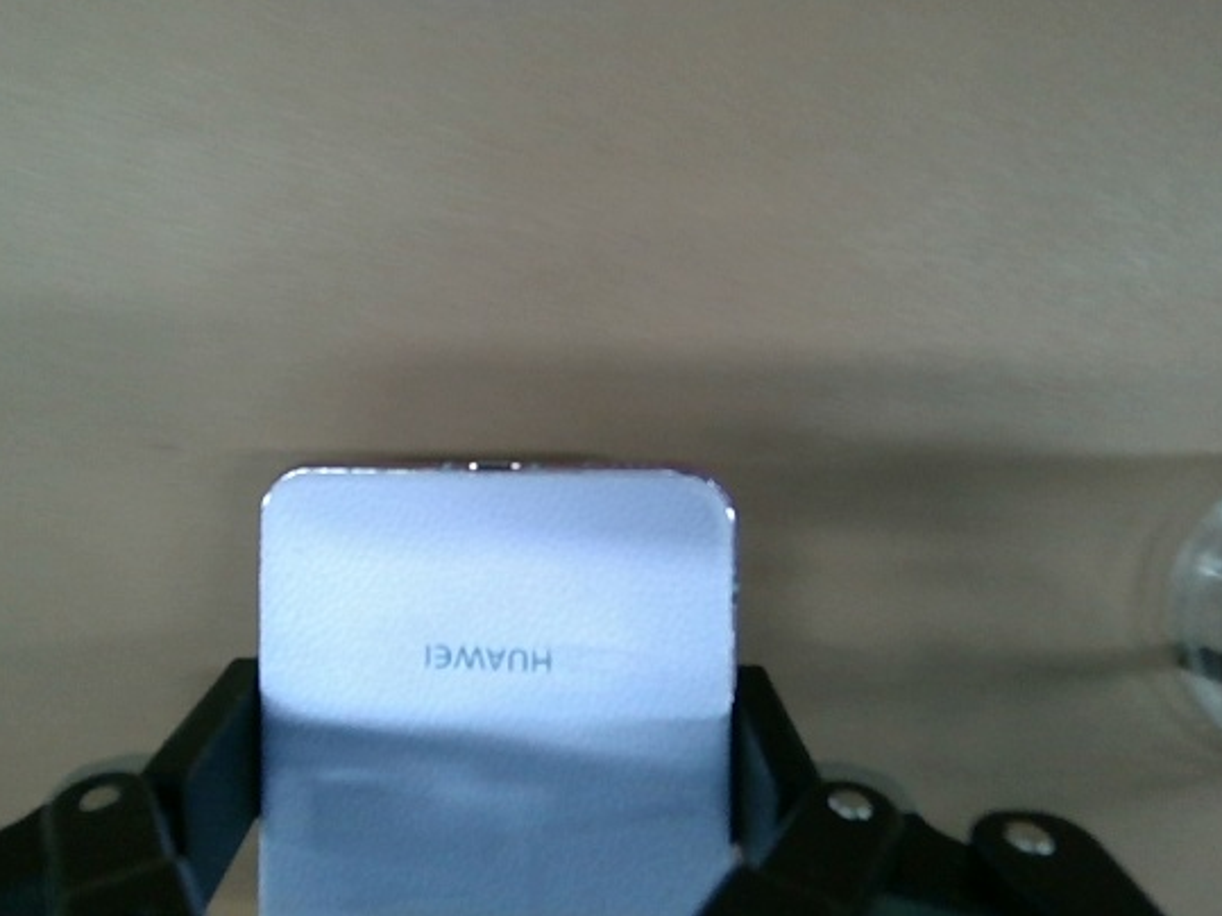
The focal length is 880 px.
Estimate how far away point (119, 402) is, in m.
0.16
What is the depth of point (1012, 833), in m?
0.10
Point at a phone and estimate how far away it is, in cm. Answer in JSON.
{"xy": [497, 640], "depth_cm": 13.7}
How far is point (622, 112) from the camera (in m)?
0.16
